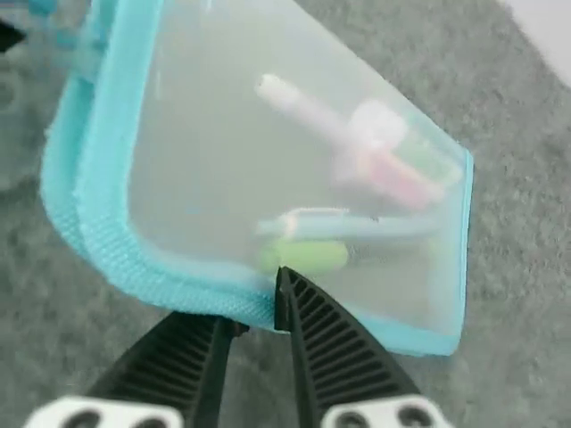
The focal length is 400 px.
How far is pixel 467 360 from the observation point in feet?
0.73

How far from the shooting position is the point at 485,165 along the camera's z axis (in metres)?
0.28

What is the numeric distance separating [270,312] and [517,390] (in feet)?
0.62

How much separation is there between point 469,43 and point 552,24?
0.404 ft

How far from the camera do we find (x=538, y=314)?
0.25 metres

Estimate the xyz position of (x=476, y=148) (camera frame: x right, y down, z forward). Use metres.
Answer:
(0.126, -0.045, 0.277)

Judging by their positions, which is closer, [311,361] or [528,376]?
[311,361]

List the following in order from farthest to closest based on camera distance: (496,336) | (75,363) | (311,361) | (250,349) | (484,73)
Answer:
(484,73) > (496,336) > (250,349) > (75,363) > (311,361)

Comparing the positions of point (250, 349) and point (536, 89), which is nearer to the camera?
point (250, 349)

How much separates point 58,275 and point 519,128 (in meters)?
0.31

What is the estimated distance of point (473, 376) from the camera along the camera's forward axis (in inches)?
8.67

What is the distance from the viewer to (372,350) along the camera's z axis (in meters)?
0.09

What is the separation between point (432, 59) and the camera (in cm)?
28.6

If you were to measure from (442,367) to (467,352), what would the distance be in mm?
21

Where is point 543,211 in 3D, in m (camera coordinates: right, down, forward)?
(0.177, -0.002, 0.285)

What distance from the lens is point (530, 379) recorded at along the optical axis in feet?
0.78

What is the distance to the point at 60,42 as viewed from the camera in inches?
7.11

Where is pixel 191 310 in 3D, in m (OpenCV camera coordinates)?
(-0.026, 0.024, 0.102)

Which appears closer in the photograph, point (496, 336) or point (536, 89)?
point (496, 336)

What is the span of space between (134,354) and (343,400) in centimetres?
4.5

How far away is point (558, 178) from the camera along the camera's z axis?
0.994ft

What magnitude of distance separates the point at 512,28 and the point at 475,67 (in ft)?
0.25

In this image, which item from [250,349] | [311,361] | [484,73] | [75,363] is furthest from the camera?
[484,73]
